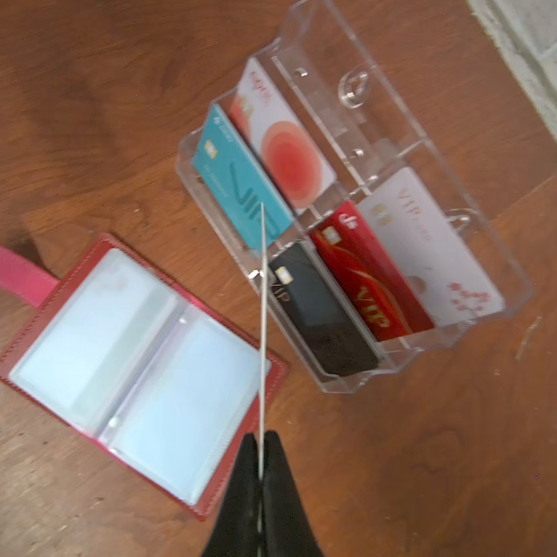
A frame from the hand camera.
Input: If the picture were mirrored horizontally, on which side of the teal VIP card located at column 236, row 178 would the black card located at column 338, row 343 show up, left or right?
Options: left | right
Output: left
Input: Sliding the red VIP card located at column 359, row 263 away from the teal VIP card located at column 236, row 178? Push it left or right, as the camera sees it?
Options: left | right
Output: right
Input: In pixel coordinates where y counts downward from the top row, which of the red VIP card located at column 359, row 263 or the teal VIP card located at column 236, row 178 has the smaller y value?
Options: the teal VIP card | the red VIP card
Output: the teal VIP card
